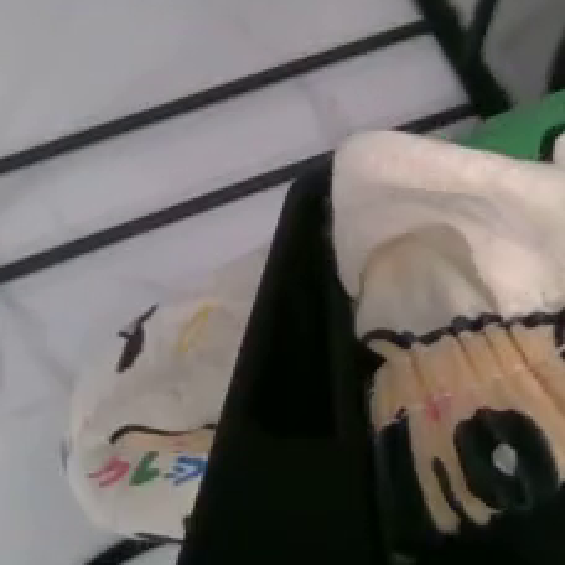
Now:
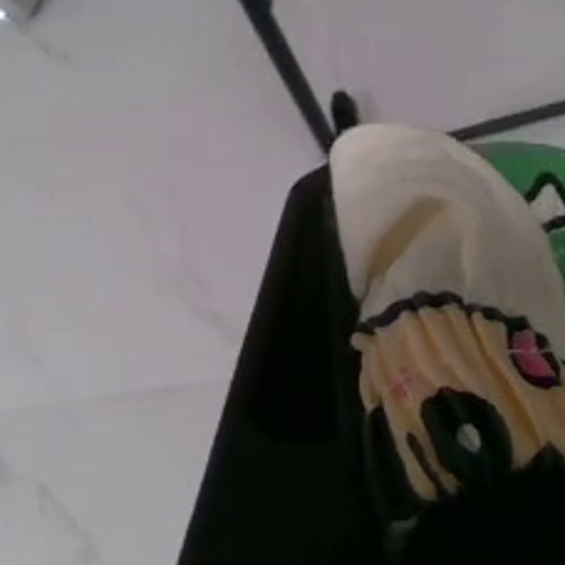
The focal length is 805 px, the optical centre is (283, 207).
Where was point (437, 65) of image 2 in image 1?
[15, 72]
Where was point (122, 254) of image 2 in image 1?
out of view
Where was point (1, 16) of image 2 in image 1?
out of view
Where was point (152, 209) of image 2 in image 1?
out of view
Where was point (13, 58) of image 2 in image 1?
out of view
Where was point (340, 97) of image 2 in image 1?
out of view
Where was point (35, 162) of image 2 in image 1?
out of view
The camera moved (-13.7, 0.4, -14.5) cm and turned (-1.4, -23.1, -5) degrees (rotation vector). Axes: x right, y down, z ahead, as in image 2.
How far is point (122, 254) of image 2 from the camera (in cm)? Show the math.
Match in image 1: out of view, so can't triangulate
Depth by eye ~ 129.7 cm
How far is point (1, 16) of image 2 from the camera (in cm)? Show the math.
Match in image 1: out of view, so can't triangulate
Depth by eye ~ 165.2 cm
